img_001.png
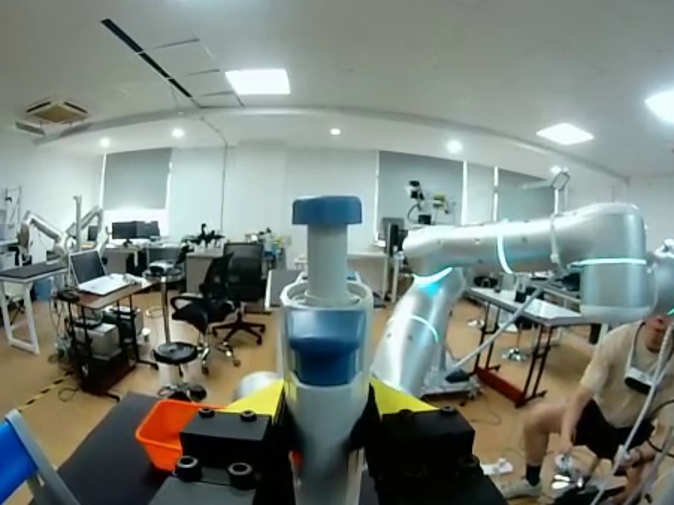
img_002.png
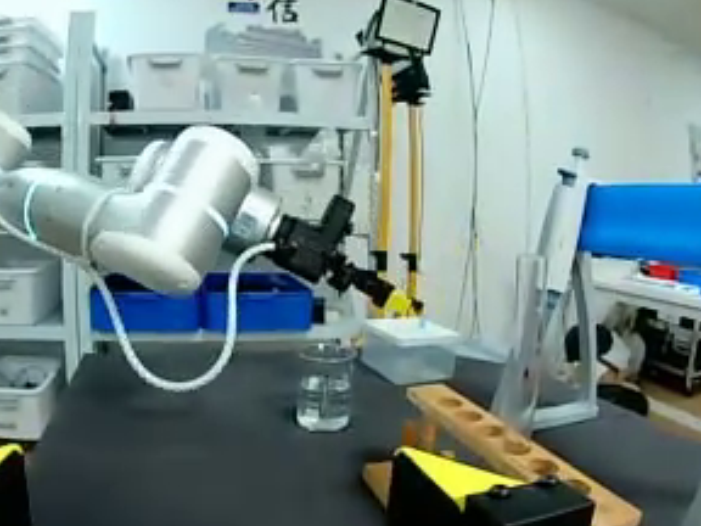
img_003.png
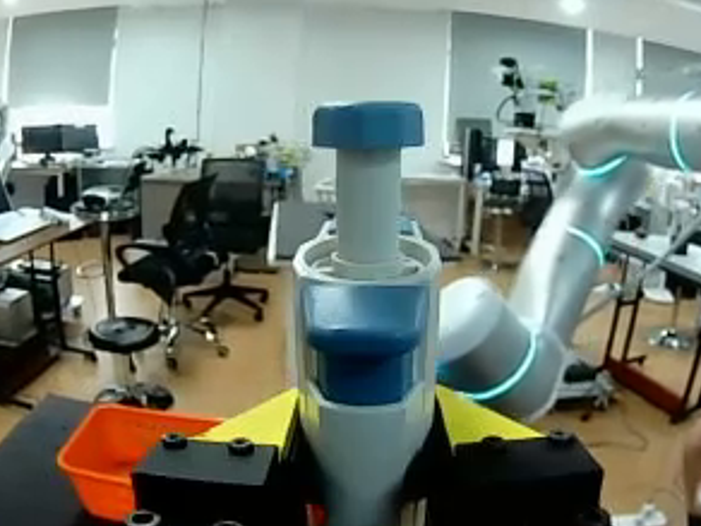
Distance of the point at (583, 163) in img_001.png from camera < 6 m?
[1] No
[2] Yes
2
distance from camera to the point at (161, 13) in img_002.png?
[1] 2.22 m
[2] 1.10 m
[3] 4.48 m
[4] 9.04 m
1
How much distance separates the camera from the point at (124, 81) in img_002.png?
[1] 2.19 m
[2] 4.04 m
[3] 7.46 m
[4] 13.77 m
1
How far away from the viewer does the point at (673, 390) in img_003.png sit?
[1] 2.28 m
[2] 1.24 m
1
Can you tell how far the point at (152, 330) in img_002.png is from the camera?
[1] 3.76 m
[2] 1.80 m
2
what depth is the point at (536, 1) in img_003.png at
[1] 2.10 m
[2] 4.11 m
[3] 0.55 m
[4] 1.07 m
2
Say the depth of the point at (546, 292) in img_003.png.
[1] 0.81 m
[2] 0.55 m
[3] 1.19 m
2
